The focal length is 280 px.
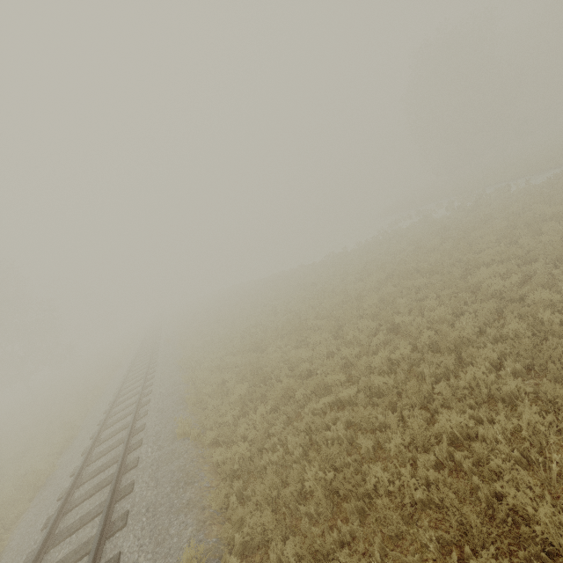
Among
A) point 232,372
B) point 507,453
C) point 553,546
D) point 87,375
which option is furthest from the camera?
point 87,375

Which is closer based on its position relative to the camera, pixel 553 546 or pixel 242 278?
pixel 553 546

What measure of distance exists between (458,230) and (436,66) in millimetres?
33551

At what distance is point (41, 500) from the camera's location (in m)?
9.12

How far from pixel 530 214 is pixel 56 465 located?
77.1 feet

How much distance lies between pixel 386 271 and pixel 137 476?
13.6 m

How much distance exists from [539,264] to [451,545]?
887 cm

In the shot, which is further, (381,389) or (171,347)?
(171,347)

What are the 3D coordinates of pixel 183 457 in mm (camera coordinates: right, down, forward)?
(-2690, 4836, 7719)

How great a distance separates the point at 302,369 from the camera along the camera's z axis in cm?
948

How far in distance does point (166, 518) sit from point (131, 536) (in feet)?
2.27

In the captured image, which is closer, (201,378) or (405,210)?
(201,378)

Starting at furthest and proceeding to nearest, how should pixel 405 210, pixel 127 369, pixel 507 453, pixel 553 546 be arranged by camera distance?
1. pixel 405 210
2. pixel 127 369
3. pixel 507 453
4. pixel 553 546

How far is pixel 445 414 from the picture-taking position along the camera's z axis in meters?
5.25

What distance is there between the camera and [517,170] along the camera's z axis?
24641 mm

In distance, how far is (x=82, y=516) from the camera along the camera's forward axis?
6.93m

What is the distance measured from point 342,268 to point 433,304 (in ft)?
38.4
